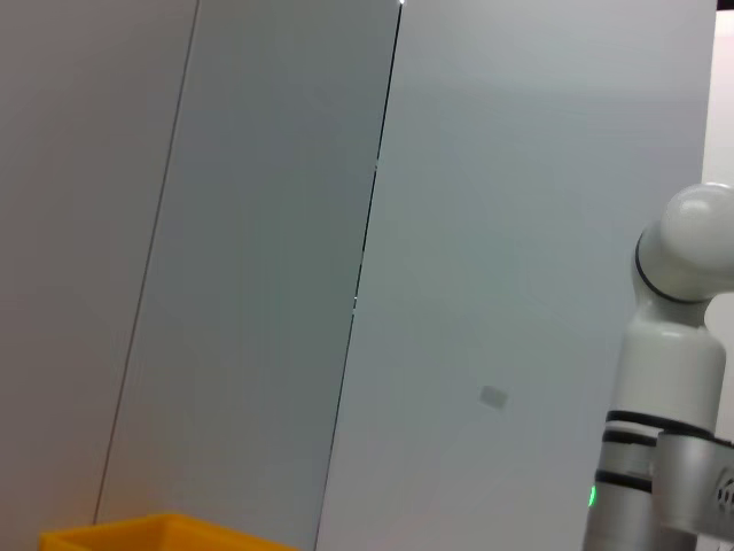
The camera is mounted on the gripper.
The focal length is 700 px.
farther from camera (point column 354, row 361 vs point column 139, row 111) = point column 354, row 361
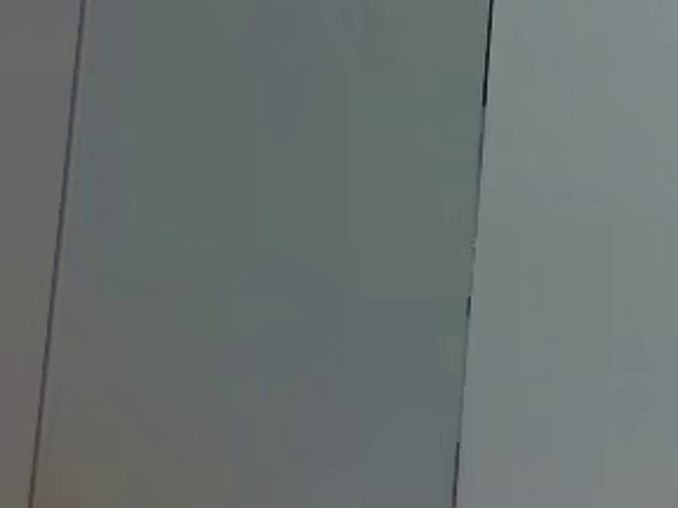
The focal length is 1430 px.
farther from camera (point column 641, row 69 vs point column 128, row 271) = point column 641, row 69
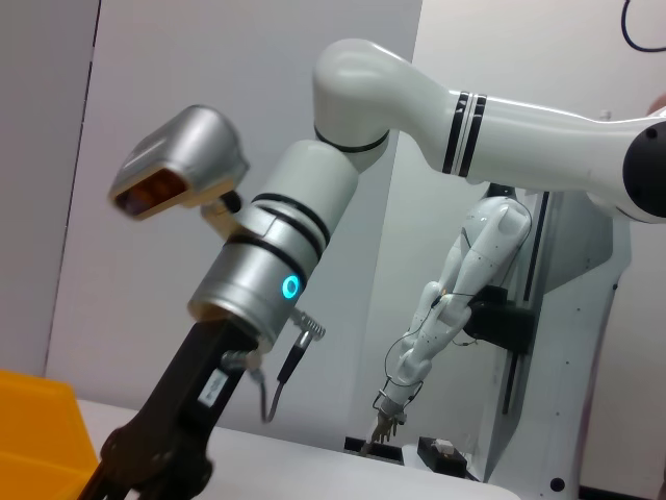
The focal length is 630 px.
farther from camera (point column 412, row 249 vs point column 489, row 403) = point column 412, row 249
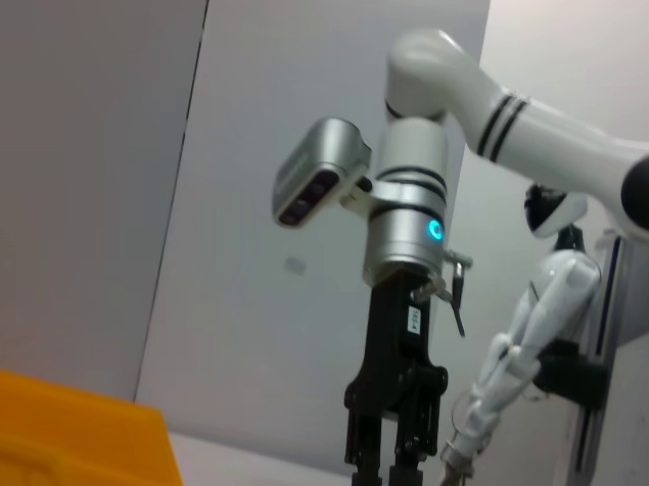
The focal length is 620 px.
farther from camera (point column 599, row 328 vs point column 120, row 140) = point column 599, row 328
